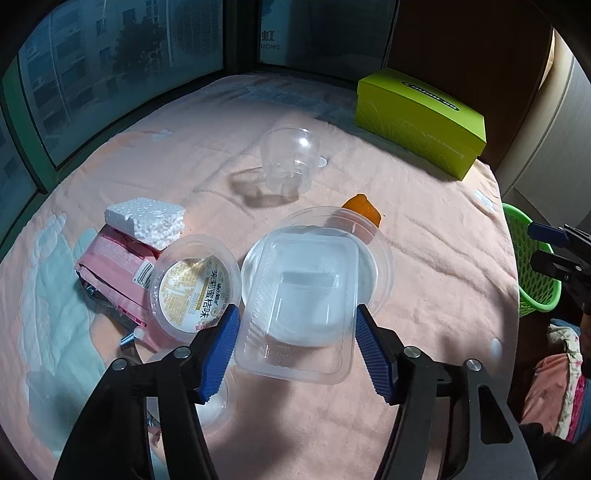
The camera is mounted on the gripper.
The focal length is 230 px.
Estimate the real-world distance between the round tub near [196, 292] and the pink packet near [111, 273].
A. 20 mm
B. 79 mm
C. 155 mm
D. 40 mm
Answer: B.
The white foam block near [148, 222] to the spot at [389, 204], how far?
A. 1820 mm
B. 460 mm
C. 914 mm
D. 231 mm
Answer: D.
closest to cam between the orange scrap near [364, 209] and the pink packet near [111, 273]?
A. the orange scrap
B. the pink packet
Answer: B.
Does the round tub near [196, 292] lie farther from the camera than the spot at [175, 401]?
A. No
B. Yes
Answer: B.
